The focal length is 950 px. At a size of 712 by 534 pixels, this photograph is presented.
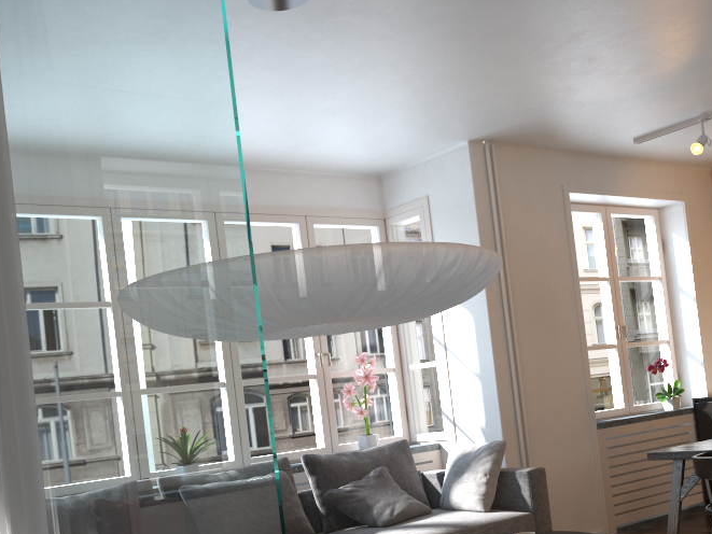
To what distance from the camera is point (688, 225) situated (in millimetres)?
7740

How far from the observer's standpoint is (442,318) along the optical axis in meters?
6.58

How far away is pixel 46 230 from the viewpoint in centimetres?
273

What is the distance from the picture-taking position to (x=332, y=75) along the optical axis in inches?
194

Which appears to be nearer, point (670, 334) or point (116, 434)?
point (116, 434)

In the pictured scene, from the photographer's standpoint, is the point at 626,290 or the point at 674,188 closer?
the point at 674,188

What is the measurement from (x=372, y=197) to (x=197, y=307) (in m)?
5.08

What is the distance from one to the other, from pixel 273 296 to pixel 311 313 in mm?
202

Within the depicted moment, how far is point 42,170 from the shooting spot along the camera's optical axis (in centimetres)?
274

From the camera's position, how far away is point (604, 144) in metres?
6.88

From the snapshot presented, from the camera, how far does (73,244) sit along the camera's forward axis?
2574mm

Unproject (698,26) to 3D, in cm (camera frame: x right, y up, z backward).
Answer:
(168, 117, -475)

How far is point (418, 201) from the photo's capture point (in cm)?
678

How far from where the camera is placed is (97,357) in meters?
2.47

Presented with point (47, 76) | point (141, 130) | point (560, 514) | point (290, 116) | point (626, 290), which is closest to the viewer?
point (141, 130)

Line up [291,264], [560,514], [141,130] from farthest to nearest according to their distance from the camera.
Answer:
[560,514] > [291,264] > [141,130]

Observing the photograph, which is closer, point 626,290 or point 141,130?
point 141,130

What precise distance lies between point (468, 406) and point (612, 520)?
141 cm

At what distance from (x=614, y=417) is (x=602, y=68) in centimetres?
303

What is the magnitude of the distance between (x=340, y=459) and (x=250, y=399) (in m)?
3.99

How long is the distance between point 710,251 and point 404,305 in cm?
533

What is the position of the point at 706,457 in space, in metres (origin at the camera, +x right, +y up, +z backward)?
(1.88, -1.01, -4.93)

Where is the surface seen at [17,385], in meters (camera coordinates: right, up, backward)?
(-0.92, -0.33, -2.64)
